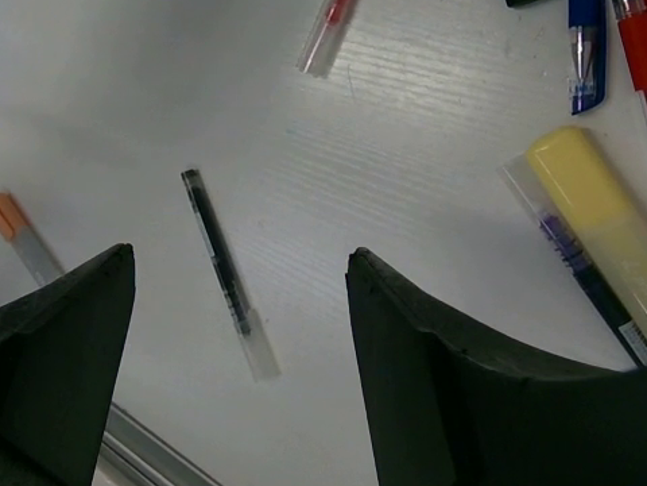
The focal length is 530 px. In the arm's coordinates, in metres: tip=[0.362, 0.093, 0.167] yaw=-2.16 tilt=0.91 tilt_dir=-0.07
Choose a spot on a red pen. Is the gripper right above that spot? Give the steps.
Red pen: pixel (642, 31)
Going straight down, the gripper lands at: (406, 199)
Gap right in the image ≈ 0.095 m
Gap up in the image ≈ 0.074 m
Image right, in the arm's axes = (cos(yaw), sin(yaw)) = (cos(-2.16), sin(-2.16)) = (-0.556, -0.831)
Image up, in the arm's axes = (-sin(yaw), cos(yaw)) = (0.831, -0.556)
Move = gap right × image right + gap up × image up = 0.095 × (-0.556, -0.831) + 0.074 × (0.831, -0.556) = (0.009, -0.120) m
Goal = tip + move = (0.362, 0.093) + (0.009, -0.120) = (0.371, -0.027) m
Distance to move = √(0.009² + (-0.120)²) = 0.120 m
Lined up (within 0.02 m)? 0.120 ≥ 0.02, so no
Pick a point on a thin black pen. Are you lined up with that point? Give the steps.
Thin black pen: pixel (219, 261)
Going straight down, the gripper lands at: (406, 199)
Gap right in the image ≈ -0.117 m
Gap up in the image ≈ -0.048 m
Image right, in the arm's axes = (cos(yaw), sin(yaw)) = (cos(-2.16), sin(-2.16)) = (-0.556, -0.831)
Image up, in the arm's axes = (-sin(yaw), cos(yaw)) = (0.831, -0.556)
Move = gap right × image right + gap up × image up = -0.117 × (-0.556, -0.831) + (-0.048) × (0.831, -0.556) = (0.025, 0.124) m
Goal = tip + move = (0.362, 0.093) + (0.025, 0.124) = (0.387, 0.217) m
Distance to move = √(0.025² + 0.124²) = 0.126 m
Lined up (within 0.02 m)? 0.126 ≥ 0.02, so no
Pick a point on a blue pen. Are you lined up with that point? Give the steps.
Blue pen: pixel (585, 4)
Going straight down, the gripper lands at: (406, 199)
Gap right in the image ≈ 0.076 m
Gap up in the image ≈ 0.087 m
Image right, in the arm's axes = (cos(yaw), sin(yaw)) = (cos(-2.16), sin(-2.16)) = (-0.556, -0.831)
Image up, in the arm's axes = (-sin(yaw), cos(yaw)) = (0.831, -0.556)
Move = gap right × image right + gap up × image up = 0.076 × (-0.556, -0.831) + 0.087 × (0.831, -0.556) = (0.030, -0.112) m
Goal = tip + move = (0.362, 0.093) + (0.030, -0.112) = (0.392, -0.019) m
Distance to move = √(0.030² + (-0.112)²) = 0.116 m
Lined up (within 0.02 m)? 0.116 ≥ 0.02, so no
